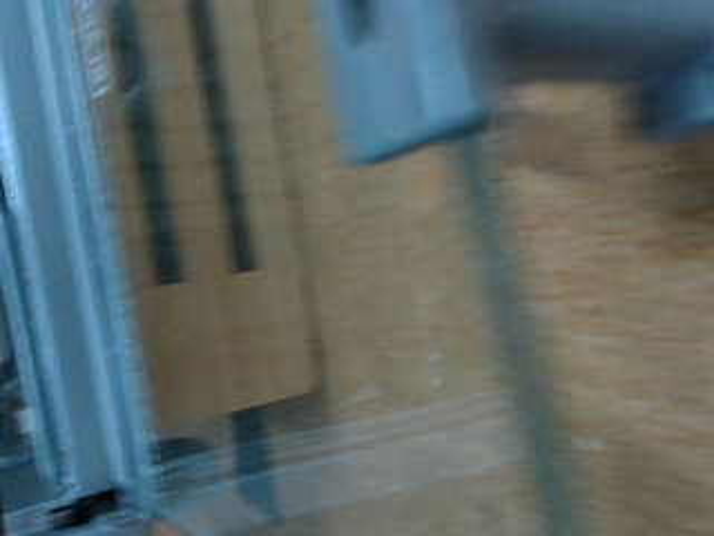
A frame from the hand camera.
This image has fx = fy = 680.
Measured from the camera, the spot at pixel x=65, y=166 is 193mm away.
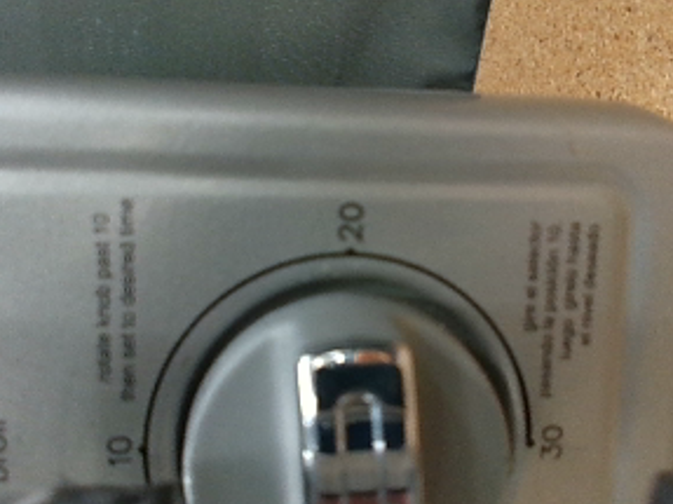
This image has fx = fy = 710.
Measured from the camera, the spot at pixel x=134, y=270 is 75mm away.
